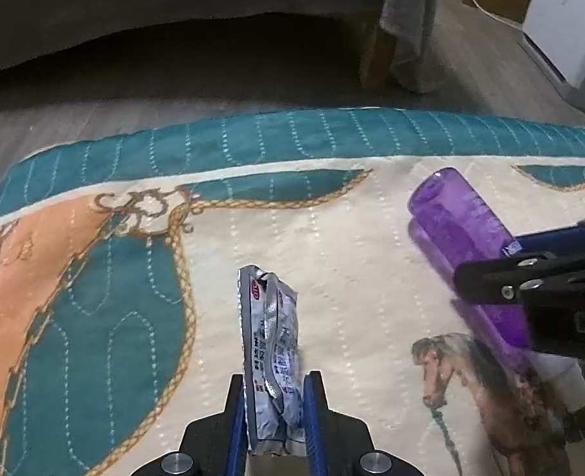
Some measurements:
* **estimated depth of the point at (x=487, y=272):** 141 mm
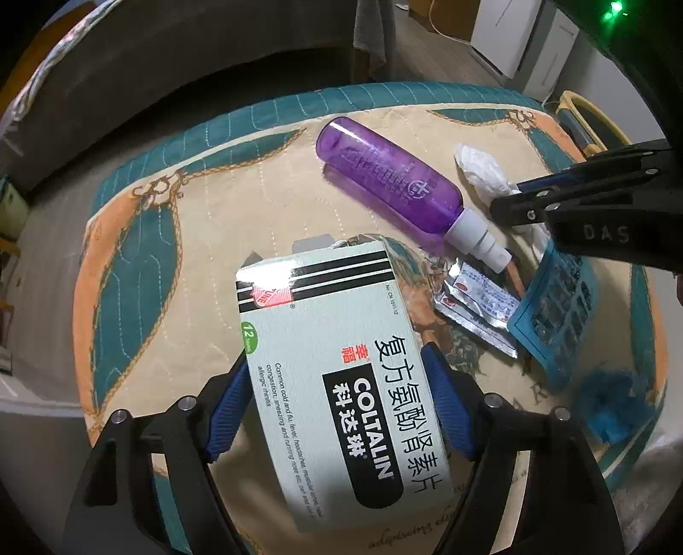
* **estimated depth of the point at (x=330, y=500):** 73 mm
